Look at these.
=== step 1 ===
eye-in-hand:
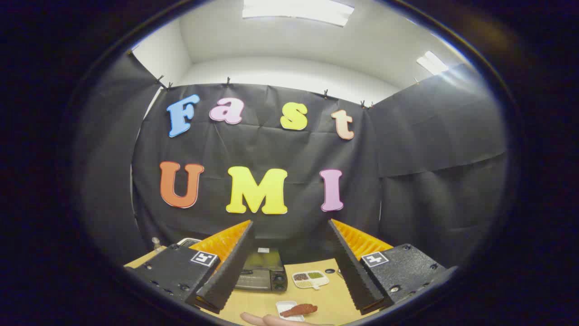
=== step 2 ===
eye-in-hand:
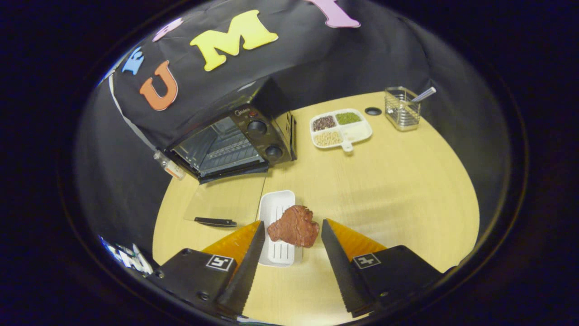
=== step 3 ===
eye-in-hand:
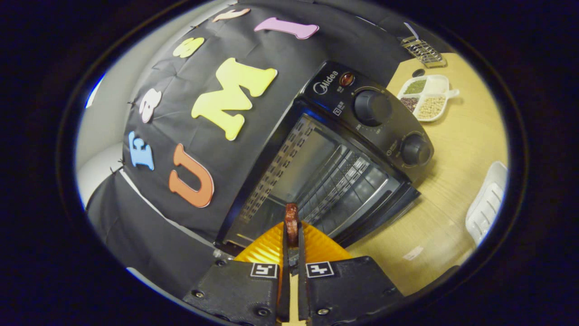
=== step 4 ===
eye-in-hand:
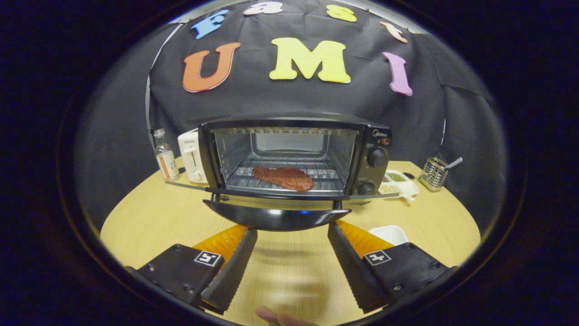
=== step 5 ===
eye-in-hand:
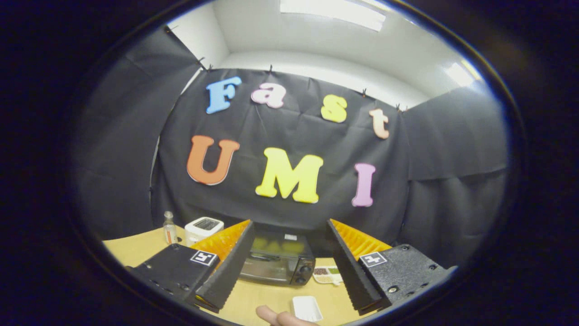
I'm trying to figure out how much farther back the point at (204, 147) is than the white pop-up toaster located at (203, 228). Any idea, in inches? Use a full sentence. The point at (204, 147) sits deeper in the scene than the white pop-up toaster located at (203, 228), by 11.1 inches.
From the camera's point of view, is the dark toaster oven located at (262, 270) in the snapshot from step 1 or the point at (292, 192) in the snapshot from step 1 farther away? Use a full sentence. Of the two, the point at (292, 192) in the snapshot from step 1 and the dark toaster oven located at (262, 270) in the snapshot from step 1, the farther is the point at (292, 192) in the snapshot from step 1.
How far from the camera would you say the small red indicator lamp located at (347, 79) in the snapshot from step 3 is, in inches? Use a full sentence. The small red indicator lamp located at (347, 79) in the snapshot from step 3 lies at roughly 3.9 inches from the camera.
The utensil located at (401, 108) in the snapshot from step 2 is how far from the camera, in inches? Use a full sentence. The utensil located at (401, 108) in the snapshot from step 2 has a depth from the camera of 10.4 inches.
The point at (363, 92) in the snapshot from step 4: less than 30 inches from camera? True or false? true
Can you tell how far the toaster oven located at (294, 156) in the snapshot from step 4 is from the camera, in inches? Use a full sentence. From the look of it, the toaster oven located at (294, 156) in the snapshot from step 4 is 17.5 inches from the camera.
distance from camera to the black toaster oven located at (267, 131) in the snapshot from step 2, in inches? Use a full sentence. From the lens, the black toaster oven located at (267, 131) in the snapshot from step 2 is about 10.4 inches away.
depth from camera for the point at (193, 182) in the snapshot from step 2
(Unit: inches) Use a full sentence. The distance from the camera to the point at (193, 182) in the snapshot from step 2 is 19.3 inches.
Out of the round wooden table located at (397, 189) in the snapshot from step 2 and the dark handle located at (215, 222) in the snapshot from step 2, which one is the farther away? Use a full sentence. Of the round wooden table located at (397, 189) in the snapshot from step 2 and the dark handle located at (215, 222) in the snapshot from step 2, the more remote from the camera is the dark handle.
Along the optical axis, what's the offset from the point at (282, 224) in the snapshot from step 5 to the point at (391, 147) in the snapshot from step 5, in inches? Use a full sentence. Relative to the point at (282, 224) in the snapshot from step 5, the point at (391, 147) in the snapshot from step 5 is further back by 7.2 inches.
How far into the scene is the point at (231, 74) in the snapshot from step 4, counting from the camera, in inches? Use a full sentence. The distance from the camera to the point at (231, 74) in the snapshot from step 4 comes out to 18.5 inches.
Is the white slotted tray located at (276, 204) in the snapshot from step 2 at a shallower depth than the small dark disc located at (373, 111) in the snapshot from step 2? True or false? true
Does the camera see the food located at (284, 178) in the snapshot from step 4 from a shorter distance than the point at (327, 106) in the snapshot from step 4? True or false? true
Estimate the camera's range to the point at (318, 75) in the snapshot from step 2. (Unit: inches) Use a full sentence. Measured from the camera, the point at (318, 75) in the snapshot from step 2 is 19.5 inches away.
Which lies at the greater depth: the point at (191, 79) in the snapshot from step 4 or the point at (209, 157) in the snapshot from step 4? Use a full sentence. Comparing how far the point at (191, 79) in the snapshot from step 4 and the point at (209, 157) in the snapshot from step 4 are from the camera, the farther is the point at (191, 79) in the snapshot from step 4.
